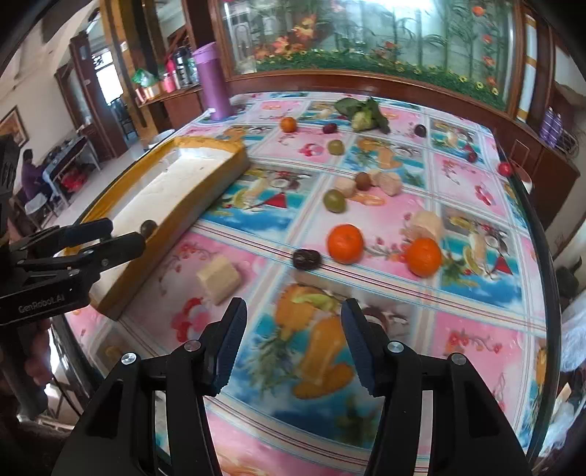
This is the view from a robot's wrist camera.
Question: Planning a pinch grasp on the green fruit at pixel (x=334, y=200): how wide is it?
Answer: 1.0 in

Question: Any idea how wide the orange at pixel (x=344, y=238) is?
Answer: 1.3 in

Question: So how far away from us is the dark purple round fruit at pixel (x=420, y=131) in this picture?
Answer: 13.7 in

